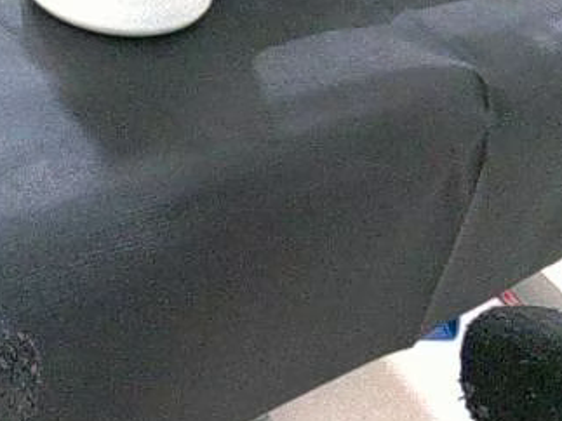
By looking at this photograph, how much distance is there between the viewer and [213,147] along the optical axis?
24.0 centimetres

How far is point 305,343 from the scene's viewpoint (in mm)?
320

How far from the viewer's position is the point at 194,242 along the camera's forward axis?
242 mm

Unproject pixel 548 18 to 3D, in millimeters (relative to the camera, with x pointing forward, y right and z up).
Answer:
(353, 124, 89)

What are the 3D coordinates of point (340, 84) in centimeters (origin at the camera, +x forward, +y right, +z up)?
(27.7, 2.2, 4.8)

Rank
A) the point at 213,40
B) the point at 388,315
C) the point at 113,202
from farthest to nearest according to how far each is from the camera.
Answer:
the point at 388,315
the point at 213,40
the point at 113,202

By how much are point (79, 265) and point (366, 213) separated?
5.04 inches

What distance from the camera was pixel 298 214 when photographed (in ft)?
0.89

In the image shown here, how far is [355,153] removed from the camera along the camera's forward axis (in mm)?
277

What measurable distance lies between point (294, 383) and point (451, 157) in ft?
0.41

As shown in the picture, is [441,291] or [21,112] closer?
[21,112]

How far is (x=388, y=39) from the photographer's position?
0.30 meters

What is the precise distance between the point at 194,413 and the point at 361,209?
0.11m

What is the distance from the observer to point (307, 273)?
0.29m

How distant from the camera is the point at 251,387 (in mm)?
312

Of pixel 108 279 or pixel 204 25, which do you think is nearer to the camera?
pixel 108 279

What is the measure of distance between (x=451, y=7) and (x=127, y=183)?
0.621 ft

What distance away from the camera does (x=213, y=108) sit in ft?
0.81

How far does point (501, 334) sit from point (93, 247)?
0.491ft

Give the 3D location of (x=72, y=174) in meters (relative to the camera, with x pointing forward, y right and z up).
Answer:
(0.215, -0.065, 0.011)

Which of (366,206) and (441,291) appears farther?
(441,291)

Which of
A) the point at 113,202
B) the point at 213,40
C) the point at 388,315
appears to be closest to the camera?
the point at 113,202

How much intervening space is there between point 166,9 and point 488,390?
0.20 m
